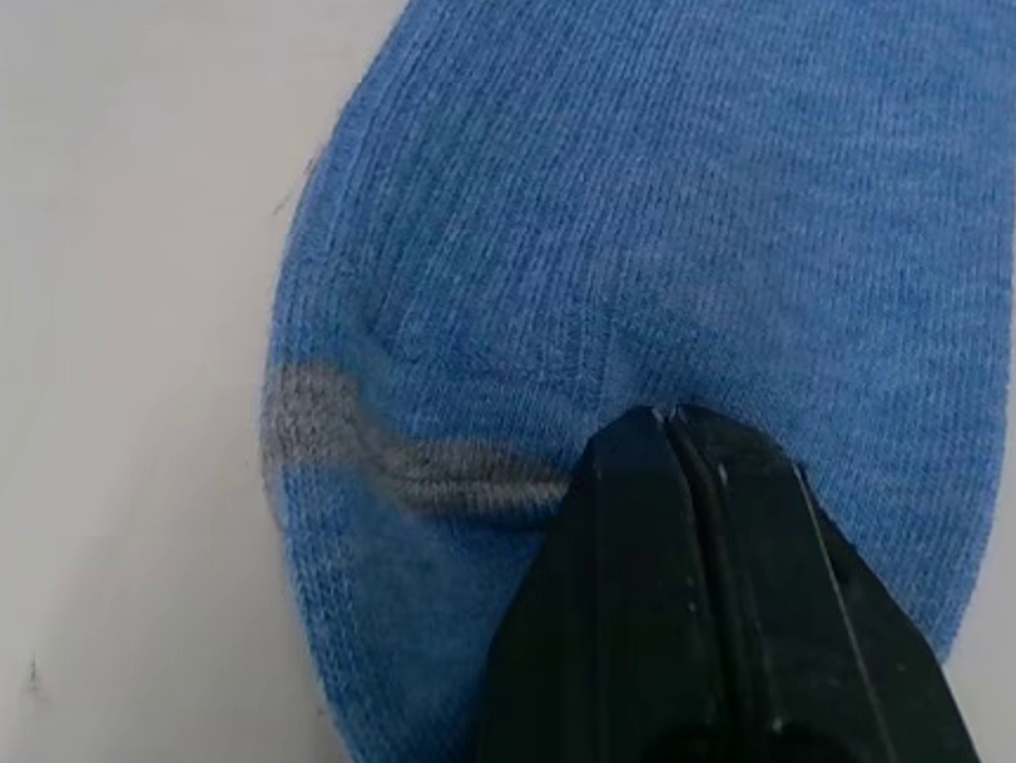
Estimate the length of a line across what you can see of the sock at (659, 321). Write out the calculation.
Real size ~ 7.6 cm
Opposite edges: (284, 271), (1006, 368)
Apparent size = sqrt((1006 - 284)**2 + (368 - 271)**2) = 728 px
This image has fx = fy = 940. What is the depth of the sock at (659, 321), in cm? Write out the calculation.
Depth = focal length * real size / apparent size = 940 * 7.6 / 728 = 9.8 cm
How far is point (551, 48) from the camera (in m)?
0.110
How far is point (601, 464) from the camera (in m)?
0.079
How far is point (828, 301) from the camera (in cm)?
10.2
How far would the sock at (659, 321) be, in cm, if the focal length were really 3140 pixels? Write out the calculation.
Depth = focal length * real size / apparent size = 3140 * 7.6 / 728 = 32.8 cm
